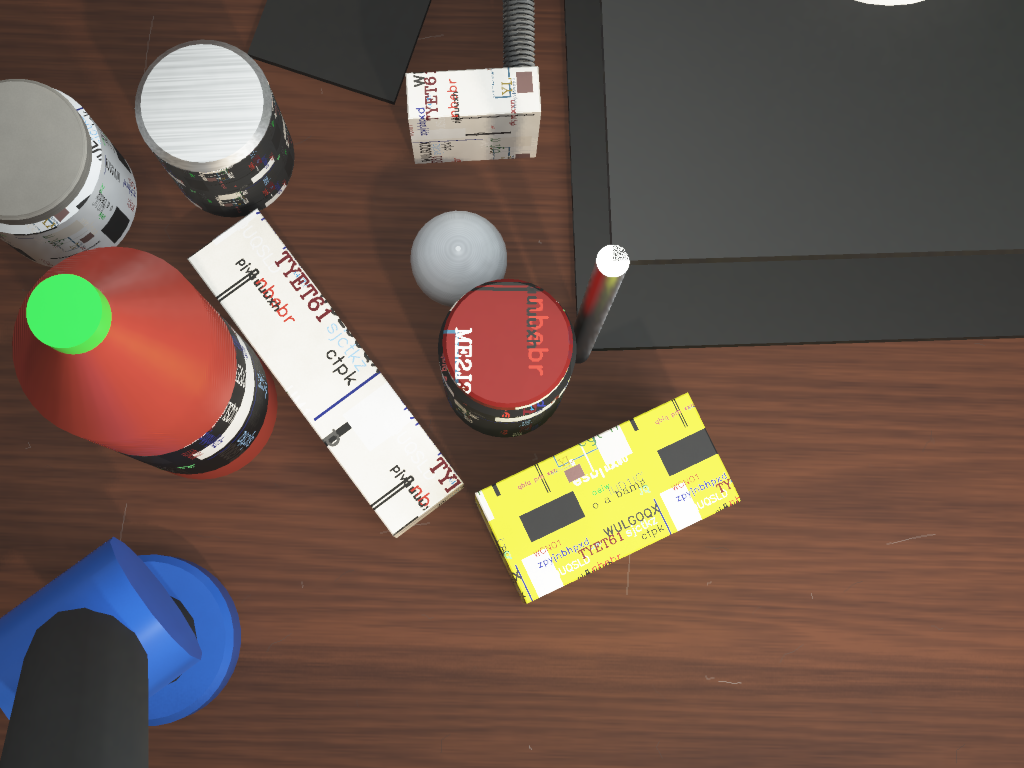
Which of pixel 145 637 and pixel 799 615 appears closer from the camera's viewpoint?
pixel 145 637

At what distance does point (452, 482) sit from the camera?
0.887m

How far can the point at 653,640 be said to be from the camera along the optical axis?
913 millimetres

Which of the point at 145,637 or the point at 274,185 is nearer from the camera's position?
the point at 145,637

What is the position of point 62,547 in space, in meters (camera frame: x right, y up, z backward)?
(-0.264, -0.096, -0.914)

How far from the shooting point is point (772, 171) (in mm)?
689

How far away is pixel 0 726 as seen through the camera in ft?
2.953

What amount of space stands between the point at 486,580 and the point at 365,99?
302 millimetres

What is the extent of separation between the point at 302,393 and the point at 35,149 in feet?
0.646

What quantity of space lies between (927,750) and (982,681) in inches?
2.05

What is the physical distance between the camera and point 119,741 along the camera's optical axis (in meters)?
0.575

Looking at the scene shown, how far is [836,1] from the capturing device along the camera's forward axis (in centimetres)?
70.1

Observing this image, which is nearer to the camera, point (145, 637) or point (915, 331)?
point (145, 637)

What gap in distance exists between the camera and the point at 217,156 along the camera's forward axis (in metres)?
0.835

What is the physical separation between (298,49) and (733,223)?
1.229ft

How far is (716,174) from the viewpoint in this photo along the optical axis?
2.260ft

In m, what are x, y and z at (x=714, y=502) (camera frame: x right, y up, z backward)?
(0.109, -0.064, -0.840)

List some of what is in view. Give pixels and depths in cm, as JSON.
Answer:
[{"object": "box", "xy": [474, 114], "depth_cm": 86.0}, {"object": "bottle", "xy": [142, 365], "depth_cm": 66.3}]
